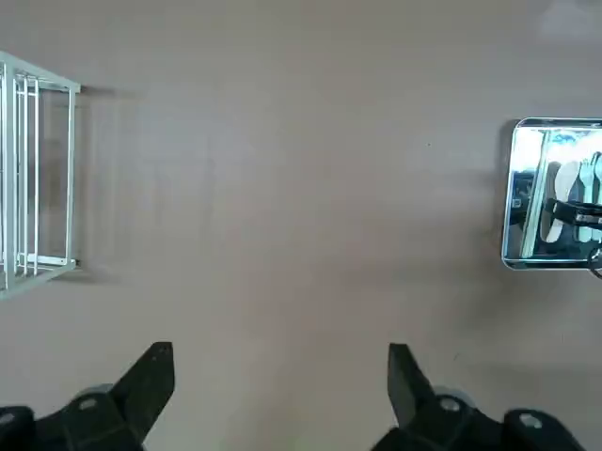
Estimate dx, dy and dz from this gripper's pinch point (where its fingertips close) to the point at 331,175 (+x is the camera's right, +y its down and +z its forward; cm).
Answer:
(5.8, -14.7, 47.9)

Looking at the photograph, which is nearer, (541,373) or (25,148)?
(25,148)

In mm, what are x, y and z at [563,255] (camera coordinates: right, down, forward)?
(469, 44, 649)

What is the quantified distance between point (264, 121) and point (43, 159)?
0.384 metres

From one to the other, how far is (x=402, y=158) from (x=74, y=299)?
637mm

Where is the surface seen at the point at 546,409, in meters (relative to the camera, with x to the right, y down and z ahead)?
(0.478, 0.350, 0.707)

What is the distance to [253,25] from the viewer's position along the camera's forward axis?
1.961ft

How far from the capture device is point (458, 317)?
676 mm

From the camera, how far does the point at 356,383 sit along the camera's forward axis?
0.690 m

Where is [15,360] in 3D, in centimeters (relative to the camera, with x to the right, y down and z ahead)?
(-53.1, 24.0, 67.0)

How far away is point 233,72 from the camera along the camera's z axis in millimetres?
607

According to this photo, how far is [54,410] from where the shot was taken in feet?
2.247

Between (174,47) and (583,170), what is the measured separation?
735mm

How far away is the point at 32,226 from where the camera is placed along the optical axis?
631mm

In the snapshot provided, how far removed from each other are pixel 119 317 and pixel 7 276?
7.94 inches

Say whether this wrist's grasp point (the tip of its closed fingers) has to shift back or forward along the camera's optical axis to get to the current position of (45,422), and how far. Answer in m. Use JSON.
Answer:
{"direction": "back", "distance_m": 0.058}

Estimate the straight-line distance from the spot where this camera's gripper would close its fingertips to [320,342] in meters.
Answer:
0.546

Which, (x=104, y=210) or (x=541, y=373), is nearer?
(x=104, y=210)

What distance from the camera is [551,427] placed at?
87mm

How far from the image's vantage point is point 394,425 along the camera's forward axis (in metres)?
0.697

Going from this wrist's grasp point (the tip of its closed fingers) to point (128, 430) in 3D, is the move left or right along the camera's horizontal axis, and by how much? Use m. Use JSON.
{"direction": "left", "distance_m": 0.030}

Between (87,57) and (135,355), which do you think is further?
(135,355)

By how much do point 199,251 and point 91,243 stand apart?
0.192 m

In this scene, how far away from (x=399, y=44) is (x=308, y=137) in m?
0.215

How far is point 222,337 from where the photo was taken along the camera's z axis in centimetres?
67.2
